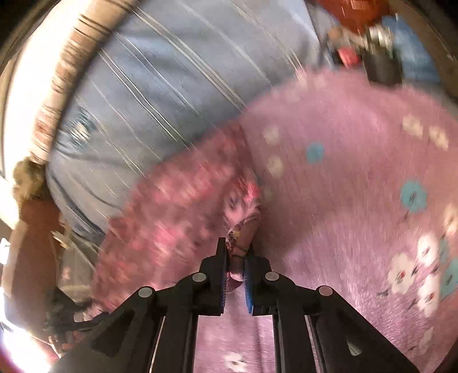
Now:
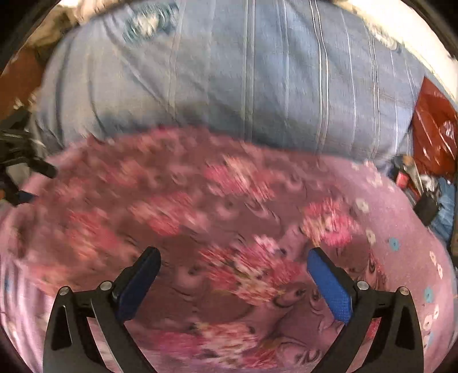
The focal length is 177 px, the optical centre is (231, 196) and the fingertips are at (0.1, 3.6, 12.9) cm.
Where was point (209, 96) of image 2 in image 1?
[145, 142]
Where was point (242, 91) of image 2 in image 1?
[156, 122]
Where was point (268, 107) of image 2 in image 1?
[179, 115]
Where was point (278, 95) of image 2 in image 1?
[176, 101]
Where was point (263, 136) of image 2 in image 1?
[195, 134]
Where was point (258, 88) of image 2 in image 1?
[162, 111]
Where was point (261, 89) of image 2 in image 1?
[164, 109]
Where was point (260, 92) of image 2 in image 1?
[165, 111]
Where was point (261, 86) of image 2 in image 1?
[163, 107]
